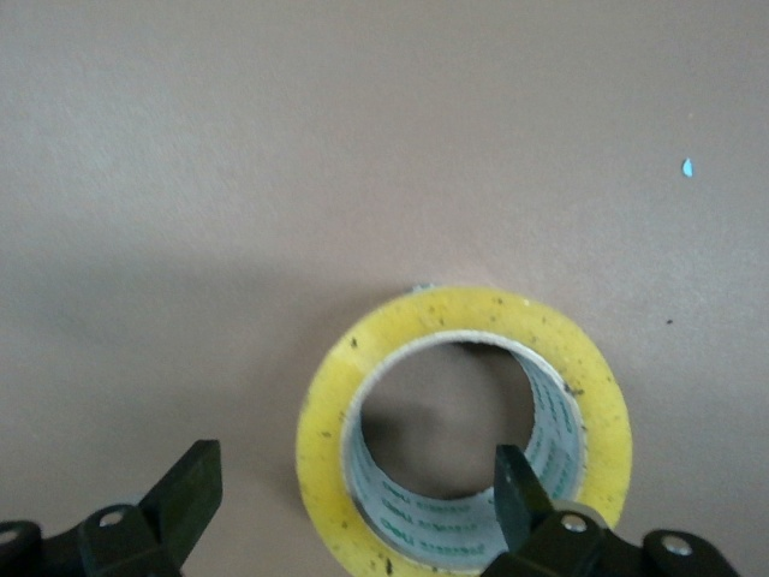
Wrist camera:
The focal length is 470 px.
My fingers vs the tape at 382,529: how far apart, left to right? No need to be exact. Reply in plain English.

The lateral move that lines the hand up with the tape at 382,529 is 8 mm to the right.

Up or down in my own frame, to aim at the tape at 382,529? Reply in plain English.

The gripper, to aim squarely at the tape at 382,529, must move in the image down.

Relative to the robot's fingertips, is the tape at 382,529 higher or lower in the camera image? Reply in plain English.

In the camera image, the tape at 382,529 appears lower than the robot's fingertips.

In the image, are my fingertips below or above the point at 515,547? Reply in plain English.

In the image, the fingertips are above the point at 515,547.

